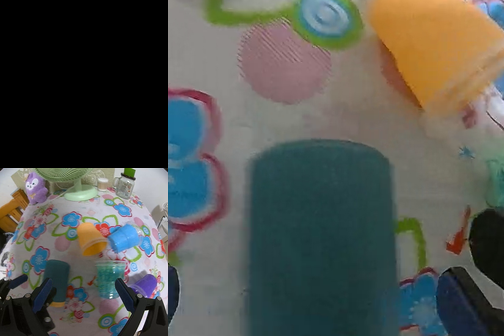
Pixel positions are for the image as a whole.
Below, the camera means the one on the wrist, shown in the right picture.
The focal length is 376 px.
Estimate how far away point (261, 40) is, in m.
0.214
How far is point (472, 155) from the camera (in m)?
0.221
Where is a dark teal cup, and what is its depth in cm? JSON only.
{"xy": [319, 263], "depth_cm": 13.4}
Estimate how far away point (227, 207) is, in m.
0.187
